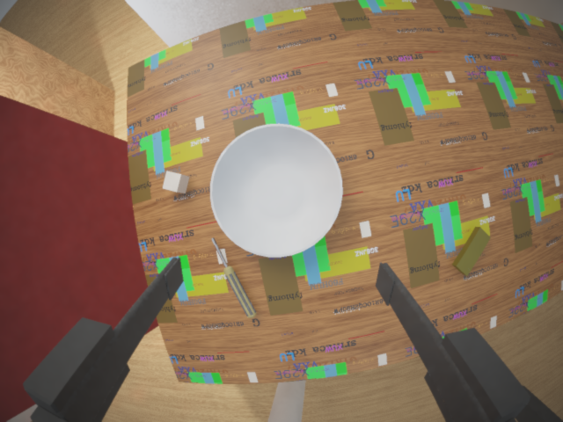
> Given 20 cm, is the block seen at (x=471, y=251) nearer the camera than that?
No
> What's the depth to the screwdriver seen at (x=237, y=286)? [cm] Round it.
34 cm
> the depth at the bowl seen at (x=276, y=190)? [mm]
346 mm
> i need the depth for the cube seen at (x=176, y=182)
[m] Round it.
0.34 m
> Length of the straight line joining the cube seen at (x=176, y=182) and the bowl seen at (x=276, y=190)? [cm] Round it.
14 cm
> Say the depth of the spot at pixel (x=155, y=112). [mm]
380 mm
